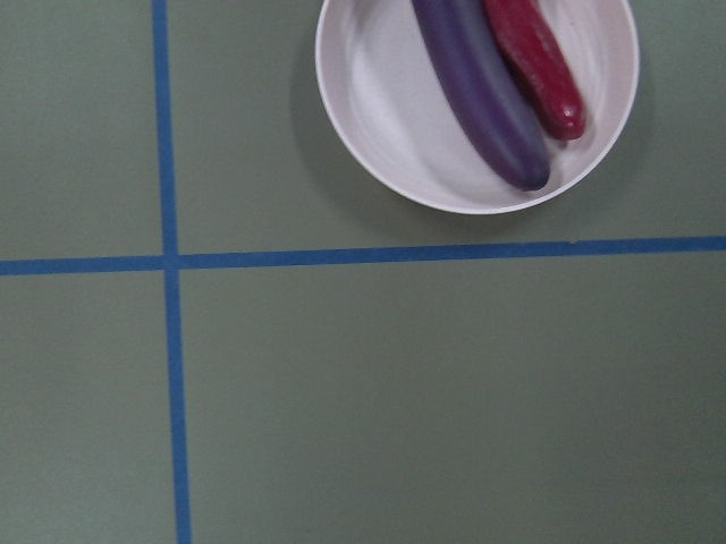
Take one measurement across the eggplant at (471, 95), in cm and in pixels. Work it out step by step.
Physical size ≈ 4.1 cm
Endpoints: (450, 106), (511, 77)
Size in the image = √((511 − 450)² + (106 − 77)²) = 68 px
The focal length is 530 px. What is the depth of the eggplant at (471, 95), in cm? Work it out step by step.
Distance from the camera = focal length × physical size / size in the image = 530 × 4.1 / 68 = 32.0 cm
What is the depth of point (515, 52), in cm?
33.0
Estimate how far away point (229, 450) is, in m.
0.35
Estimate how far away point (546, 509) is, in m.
0.35
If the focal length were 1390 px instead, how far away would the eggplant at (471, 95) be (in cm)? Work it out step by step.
Distance from the camera = focal length × physical size / size in the image = 1390 × 4.1 / 68 = 83.8 cm
